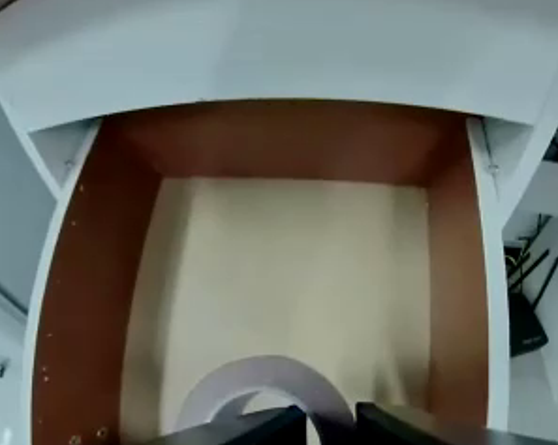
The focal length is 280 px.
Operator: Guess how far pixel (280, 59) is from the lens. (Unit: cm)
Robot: Approximately 11.0 cm
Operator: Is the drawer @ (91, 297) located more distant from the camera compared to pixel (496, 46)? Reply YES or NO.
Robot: YES
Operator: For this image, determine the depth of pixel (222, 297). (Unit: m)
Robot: Approximately 0.234 m
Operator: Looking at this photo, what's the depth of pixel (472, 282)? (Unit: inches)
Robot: Approximately 5.3 in
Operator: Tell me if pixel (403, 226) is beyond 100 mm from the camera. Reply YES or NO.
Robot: YES
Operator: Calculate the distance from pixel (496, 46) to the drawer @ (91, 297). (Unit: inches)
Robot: Approximately 11.1 in
